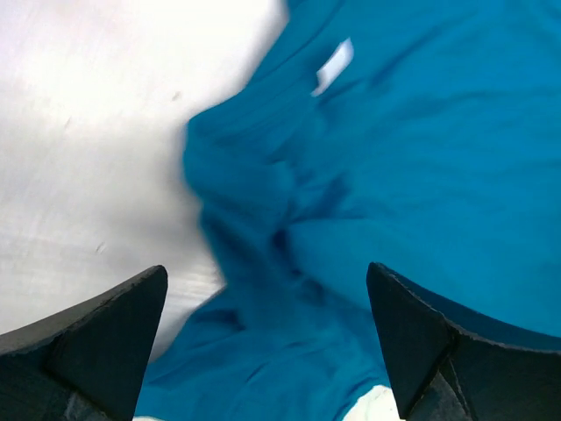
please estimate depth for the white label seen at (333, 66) 8.4 inches
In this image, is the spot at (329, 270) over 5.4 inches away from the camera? yes
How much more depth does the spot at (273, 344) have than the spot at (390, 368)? 4.0 inches
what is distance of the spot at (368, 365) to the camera 10.1 inches
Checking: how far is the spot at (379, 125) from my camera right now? 9.1 inches
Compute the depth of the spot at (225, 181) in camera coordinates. 7.9 inches
